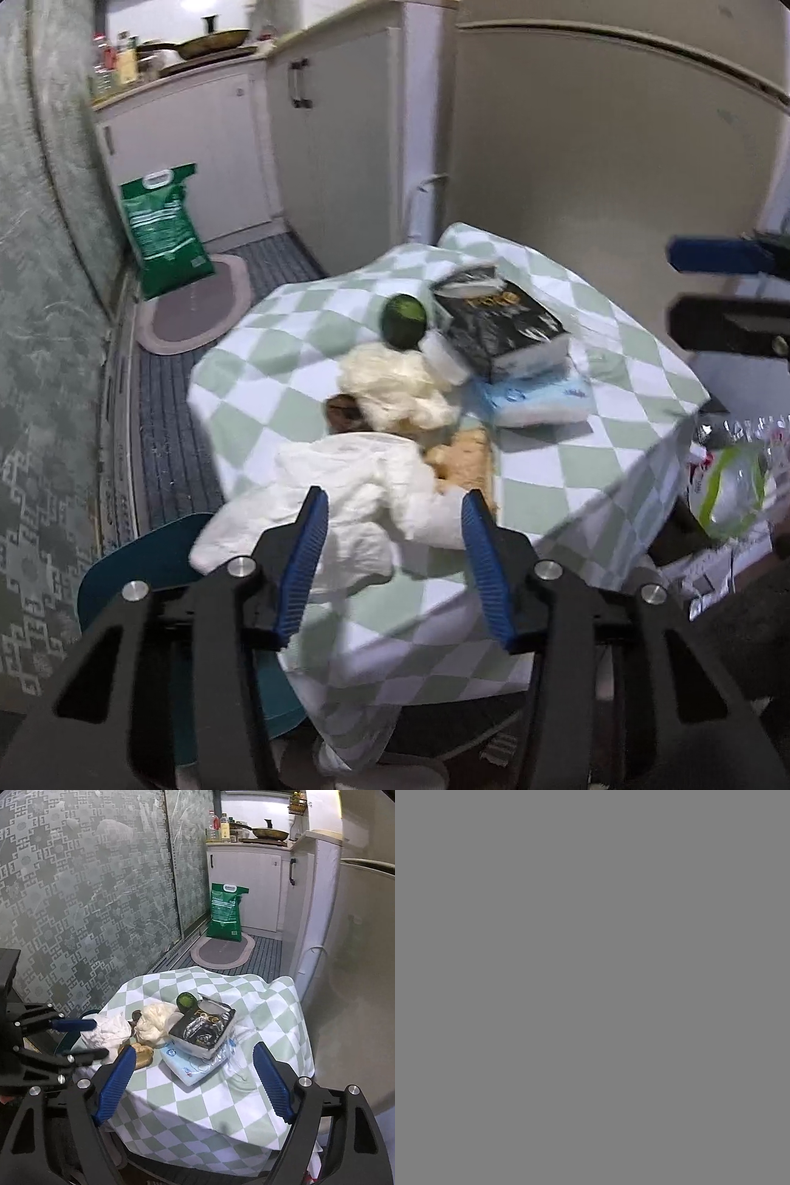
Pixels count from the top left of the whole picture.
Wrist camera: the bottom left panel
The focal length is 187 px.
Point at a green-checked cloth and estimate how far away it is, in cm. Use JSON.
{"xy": [182, 1097], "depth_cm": 17.2}
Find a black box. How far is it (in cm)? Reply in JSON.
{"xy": [201, 1027], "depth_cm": 20.7}
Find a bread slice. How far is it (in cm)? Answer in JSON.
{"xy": [141, 1053], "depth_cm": 20.4}
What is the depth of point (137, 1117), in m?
0.177
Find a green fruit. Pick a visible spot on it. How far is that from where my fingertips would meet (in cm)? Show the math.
Where the fingertips would meet: pixel (195, 1046), depth ≈ 12.9 cm
Green fruit: pixel (185, 999), depth ≈ 25.4 cm
Forward = object depth − fingertip depth = 25.4 − 12.9 = 12.5 cm
Right of the fingertips ≈ -1.2 cm
Down from the fingertips ≈ -3.0 cm
Straight-line distance = √(forward² + right² + down²) = √(12.5² + (-1.2)² + (-3.0)²) = 12.9 cm
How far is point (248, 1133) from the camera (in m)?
0.133
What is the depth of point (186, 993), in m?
0.258
